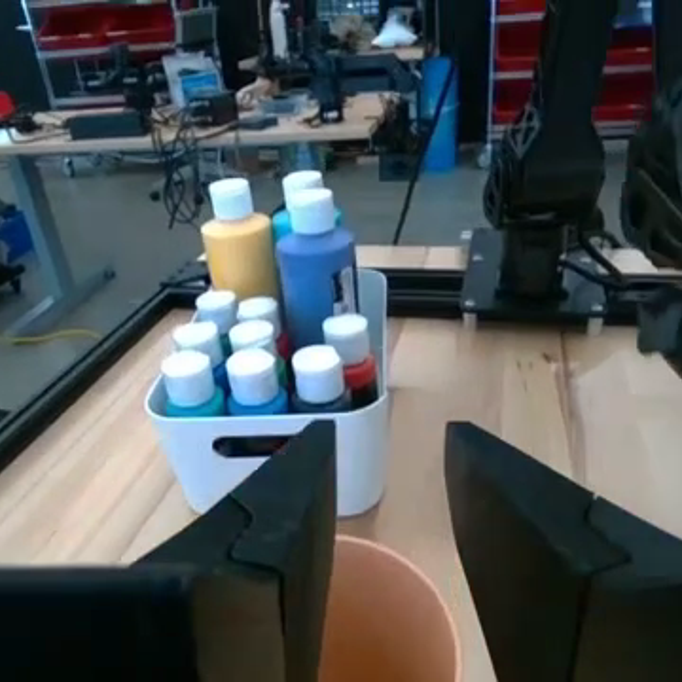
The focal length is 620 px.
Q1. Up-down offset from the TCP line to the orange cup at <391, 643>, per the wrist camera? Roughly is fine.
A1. 4 in down.

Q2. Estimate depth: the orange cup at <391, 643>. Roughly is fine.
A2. Around 7 in.

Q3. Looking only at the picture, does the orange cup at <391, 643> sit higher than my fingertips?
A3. No.

